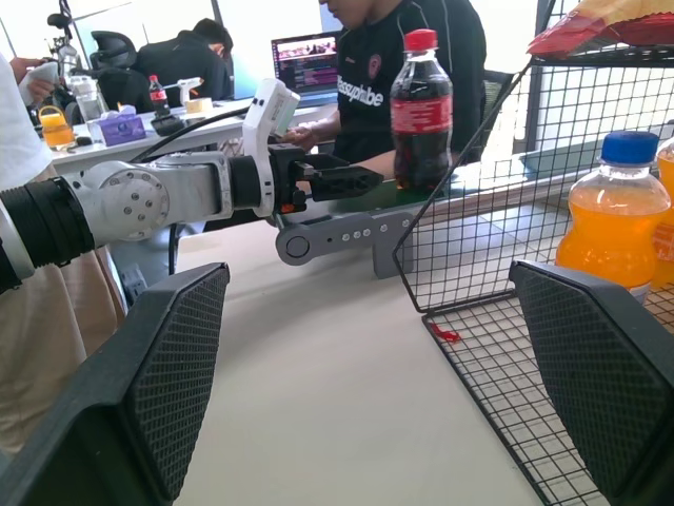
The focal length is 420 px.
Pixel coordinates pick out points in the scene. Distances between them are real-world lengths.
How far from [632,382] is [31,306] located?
39.68 inches

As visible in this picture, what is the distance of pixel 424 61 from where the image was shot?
0.422 metres

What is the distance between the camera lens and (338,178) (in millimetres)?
406

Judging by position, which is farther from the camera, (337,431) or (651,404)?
(337,431)

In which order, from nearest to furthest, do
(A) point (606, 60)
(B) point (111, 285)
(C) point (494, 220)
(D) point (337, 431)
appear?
(A) point (606, 60) → (D) point (337, 431) → (C) point (494, 220) → (B) point (111, 285)

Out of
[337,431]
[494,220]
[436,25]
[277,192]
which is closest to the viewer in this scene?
[337,431]

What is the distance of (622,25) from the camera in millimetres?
207

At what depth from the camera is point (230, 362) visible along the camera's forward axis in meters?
0.348

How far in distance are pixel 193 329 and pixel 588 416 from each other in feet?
0.236

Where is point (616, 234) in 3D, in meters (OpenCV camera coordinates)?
(0.182, -0.011, 0.265)

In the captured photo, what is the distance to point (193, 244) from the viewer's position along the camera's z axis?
0.583 metres

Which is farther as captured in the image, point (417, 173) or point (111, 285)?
point (111, 285)

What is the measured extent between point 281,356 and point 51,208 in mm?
205

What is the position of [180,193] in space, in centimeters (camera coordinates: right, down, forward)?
(-12.3, -4.8, 33.6)

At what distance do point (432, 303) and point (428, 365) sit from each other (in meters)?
0.083

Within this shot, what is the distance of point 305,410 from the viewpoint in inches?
11.71

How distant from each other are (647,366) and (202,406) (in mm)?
75

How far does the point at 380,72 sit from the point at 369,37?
0.269ft

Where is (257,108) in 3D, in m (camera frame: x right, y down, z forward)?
(-0.067, -0.130, 0.372)

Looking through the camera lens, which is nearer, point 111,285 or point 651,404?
point 651,404

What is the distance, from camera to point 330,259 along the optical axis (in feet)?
1.613

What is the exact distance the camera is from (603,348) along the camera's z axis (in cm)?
6.7

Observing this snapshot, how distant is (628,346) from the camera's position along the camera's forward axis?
6.3 centimetres
